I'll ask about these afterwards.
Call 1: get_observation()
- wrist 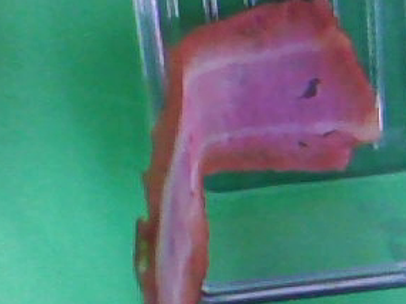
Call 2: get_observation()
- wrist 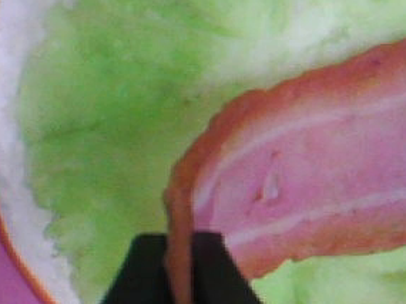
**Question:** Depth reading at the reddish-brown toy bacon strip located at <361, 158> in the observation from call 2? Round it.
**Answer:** It's roughly 0.16 metres from the lens.

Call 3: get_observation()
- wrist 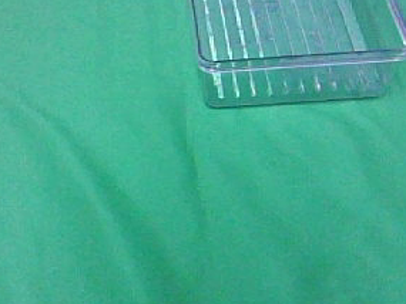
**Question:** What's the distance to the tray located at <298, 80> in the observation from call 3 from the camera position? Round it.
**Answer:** Looks like 0.46 metres.

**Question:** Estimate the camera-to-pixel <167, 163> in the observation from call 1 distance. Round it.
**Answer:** Maybe 0.12 metres.

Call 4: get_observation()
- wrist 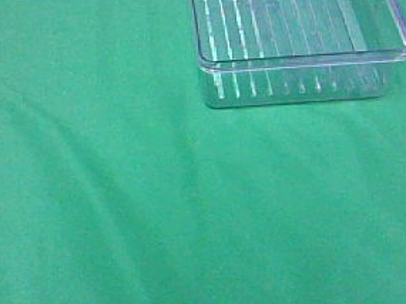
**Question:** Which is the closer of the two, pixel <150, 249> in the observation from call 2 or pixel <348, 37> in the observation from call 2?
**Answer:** Pixel <150, 249> in the observation from call 2, I think.

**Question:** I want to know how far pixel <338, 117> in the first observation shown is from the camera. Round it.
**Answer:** Maybe 0.20 metres.

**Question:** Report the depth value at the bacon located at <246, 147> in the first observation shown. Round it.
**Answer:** The depth is 0.20 metres.

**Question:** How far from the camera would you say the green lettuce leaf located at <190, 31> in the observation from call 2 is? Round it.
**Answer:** Somewhere near 0.15 metres.

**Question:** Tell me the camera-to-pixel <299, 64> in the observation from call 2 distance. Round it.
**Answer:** Looks like 0.16 metres.

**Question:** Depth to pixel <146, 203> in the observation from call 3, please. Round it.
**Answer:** Somewhere near 0.42 metres.

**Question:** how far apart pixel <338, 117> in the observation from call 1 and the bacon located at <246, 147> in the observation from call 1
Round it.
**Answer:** Looks like 0.03 metres.

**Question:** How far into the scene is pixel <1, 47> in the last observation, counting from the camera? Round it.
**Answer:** Approximately 0.49 metres.

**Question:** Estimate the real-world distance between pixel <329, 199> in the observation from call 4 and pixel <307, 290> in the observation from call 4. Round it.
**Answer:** Looks like 0.06 metres.

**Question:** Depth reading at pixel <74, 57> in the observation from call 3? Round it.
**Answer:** The camera is 0.49 metres from pixel <74, 57> in the observation from call 3.

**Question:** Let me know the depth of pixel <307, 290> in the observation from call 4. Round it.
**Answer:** 0.39 metres or so.

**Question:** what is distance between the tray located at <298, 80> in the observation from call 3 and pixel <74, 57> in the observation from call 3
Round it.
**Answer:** Straight line: 0.16 metres.

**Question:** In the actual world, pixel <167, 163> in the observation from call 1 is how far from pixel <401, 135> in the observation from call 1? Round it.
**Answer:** It's about 0.10 metres.

